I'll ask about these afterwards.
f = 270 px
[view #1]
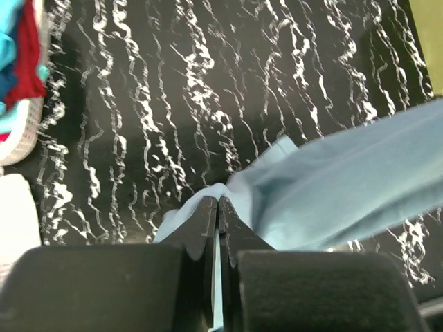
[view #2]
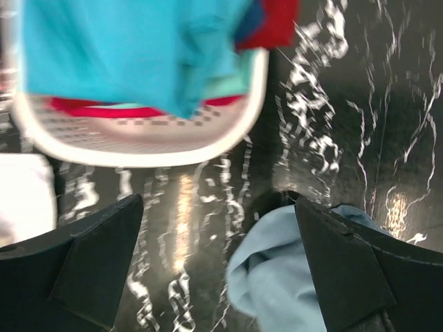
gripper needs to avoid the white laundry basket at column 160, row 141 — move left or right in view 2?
right

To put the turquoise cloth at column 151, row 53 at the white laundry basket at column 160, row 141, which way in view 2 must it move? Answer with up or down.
down

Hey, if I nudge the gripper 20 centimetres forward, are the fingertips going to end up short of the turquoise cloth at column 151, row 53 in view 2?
nope

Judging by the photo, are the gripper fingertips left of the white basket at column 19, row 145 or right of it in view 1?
right

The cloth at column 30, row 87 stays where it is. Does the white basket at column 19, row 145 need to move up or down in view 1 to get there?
up

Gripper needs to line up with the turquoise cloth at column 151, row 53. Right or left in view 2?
left

